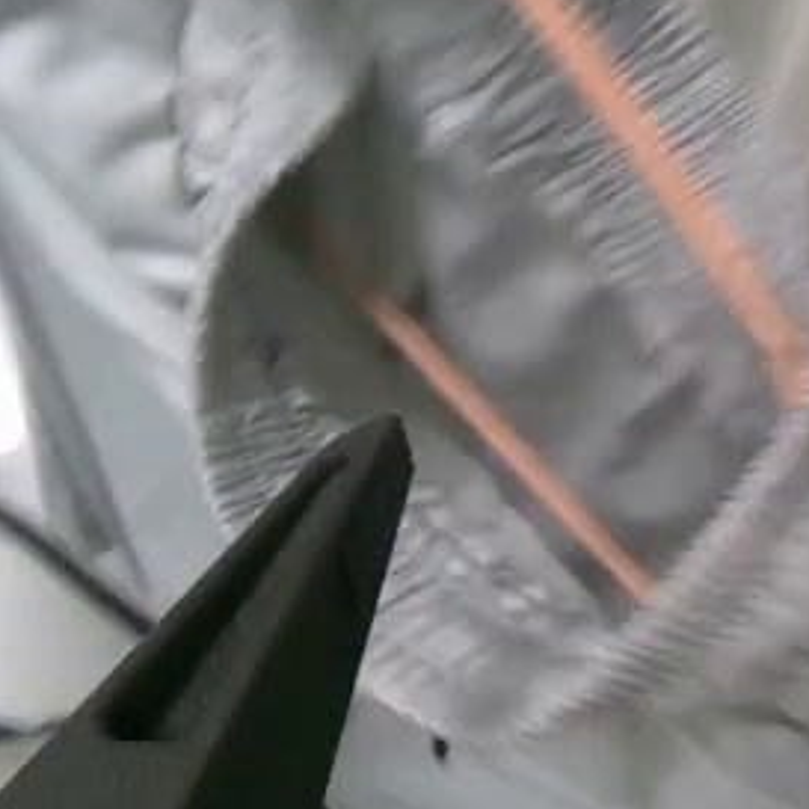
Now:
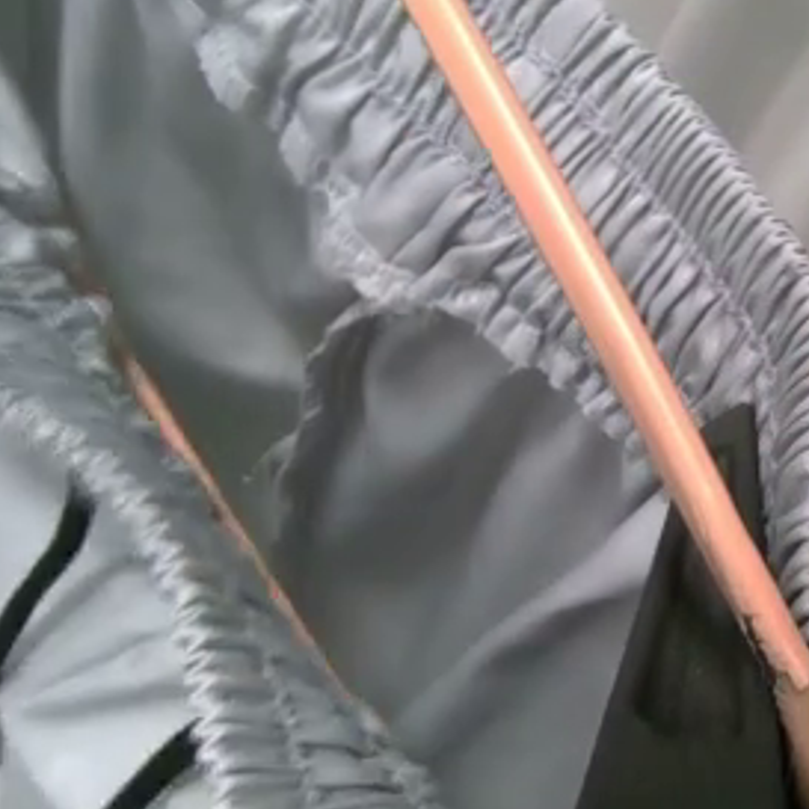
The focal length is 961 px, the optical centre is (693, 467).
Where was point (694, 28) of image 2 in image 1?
out of view
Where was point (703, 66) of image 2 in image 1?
out of view
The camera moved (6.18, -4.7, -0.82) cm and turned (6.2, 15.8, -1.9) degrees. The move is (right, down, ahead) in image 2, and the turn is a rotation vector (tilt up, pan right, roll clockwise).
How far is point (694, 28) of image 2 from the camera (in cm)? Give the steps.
Same point in image 1: out of view, so can't triangulate
Estimated depth ~ 119.0 cm
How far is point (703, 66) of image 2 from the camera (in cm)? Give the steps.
Same point in image 1: out of view, so can't triangulate
Estimated depth ~ 120.8 cm
